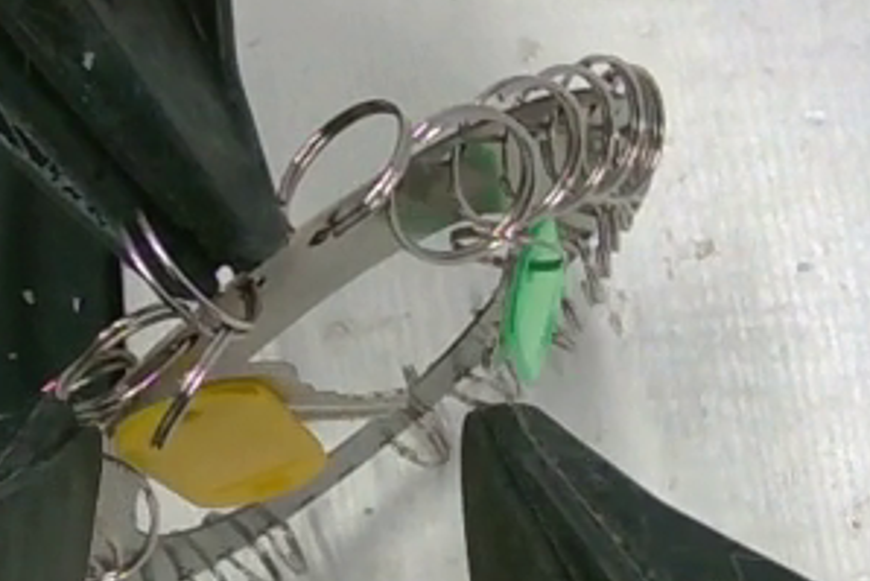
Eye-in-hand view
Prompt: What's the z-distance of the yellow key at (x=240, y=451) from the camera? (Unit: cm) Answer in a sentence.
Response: Relative to the camera, the yellow key at (x=240, y=451) sits at a depth of 17.0 cm.

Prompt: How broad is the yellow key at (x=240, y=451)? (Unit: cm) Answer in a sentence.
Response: From the image, the width of the yellow key at (x=240, y=451) is estimated at 2.1 cm.

